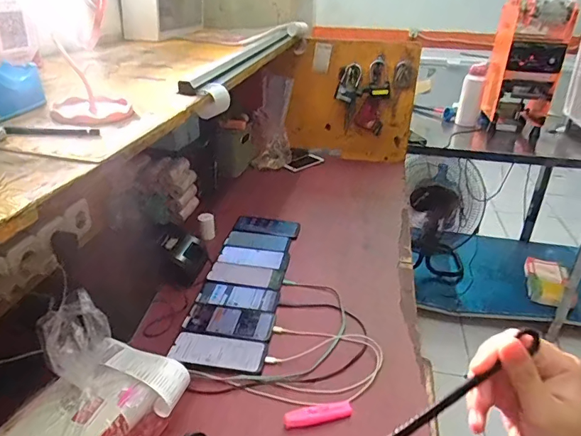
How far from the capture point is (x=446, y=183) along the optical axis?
2.319 metres

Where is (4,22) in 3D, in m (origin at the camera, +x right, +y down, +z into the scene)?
(-0.443, -0.303, 0.695)

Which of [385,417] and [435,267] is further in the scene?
[435,267]

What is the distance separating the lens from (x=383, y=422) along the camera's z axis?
67.8cm

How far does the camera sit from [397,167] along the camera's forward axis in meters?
1.561

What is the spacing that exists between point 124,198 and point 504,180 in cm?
191.0

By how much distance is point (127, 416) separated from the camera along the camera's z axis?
54.9 centimetres

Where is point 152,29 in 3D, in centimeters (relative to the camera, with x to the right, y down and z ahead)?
(-38.7, -52.9, 125.7)

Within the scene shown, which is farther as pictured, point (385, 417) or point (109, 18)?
point (109, 18)

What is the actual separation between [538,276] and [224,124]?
165.6 cm

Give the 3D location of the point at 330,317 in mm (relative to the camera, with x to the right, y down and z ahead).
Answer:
(81, 200, 906)

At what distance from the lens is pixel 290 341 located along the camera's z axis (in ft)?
2.742

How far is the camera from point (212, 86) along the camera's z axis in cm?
76.5

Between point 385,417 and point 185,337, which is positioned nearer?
point 385,417

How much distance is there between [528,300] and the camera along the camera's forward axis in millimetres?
2025

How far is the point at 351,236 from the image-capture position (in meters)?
1.253

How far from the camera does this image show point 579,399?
0.279m

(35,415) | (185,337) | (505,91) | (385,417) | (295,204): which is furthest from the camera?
(505,91)

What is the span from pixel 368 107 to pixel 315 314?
3.029 ft

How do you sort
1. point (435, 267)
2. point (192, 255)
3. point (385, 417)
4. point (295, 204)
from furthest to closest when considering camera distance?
point (435, 267) > point (295, 204) > point (192, 255) > point (385, 417)

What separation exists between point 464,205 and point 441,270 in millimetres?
423

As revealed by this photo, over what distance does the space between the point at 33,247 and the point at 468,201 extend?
207.4cm

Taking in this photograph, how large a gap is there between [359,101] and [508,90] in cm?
73.2
